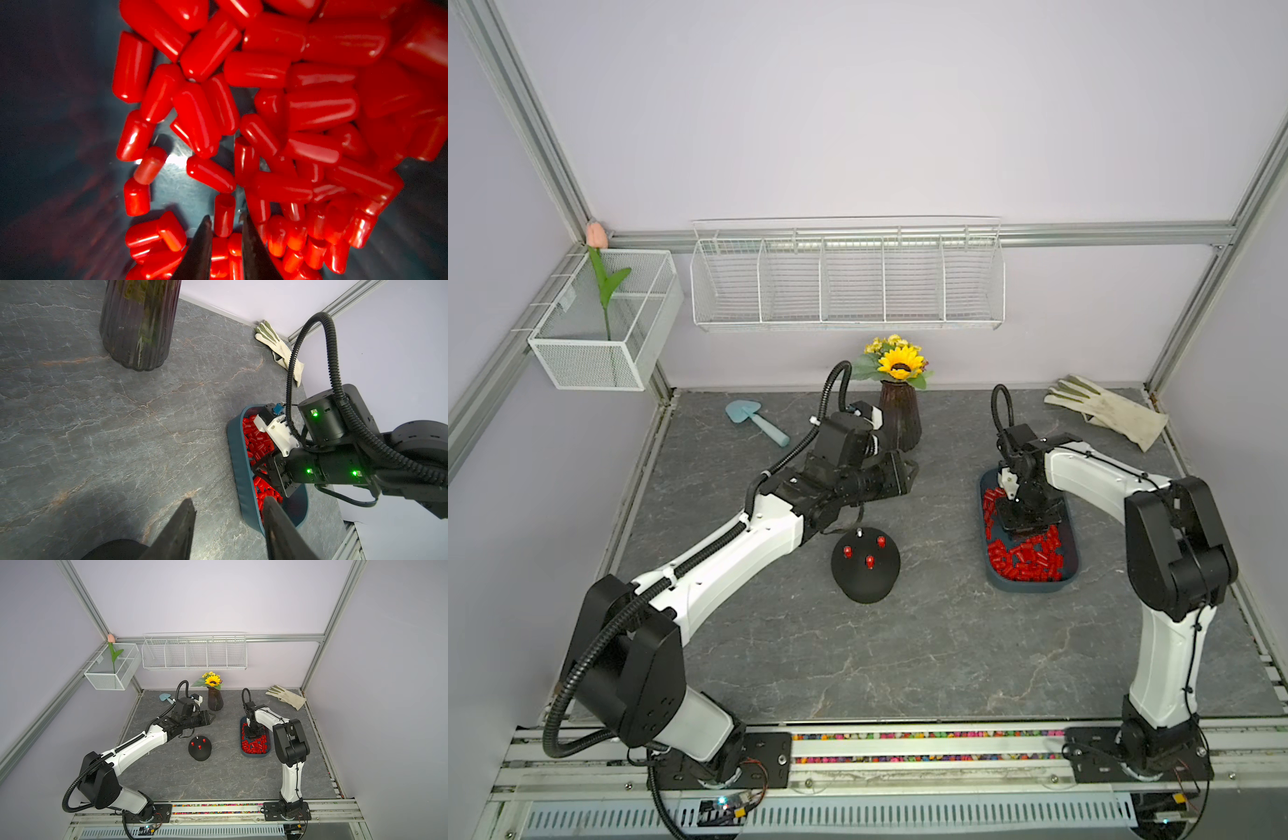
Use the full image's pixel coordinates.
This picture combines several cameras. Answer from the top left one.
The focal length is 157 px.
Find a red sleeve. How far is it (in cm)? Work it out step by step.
Position in the image: (224, 208)
Edge pixels: (214, 214), (234, 215)
Apparent size = sqrt((234 - 214)**2 + (215 - 214)**2) = 20 px
Actual size ~ 1.1 cm
Distance = focal length * actual size / apparent size = 157 * 1.1 / 20 = 8.6 cm
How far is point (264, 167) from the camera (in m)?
0.081
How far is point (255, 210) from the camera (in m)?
0.083
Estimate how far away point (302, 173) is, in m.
0.073
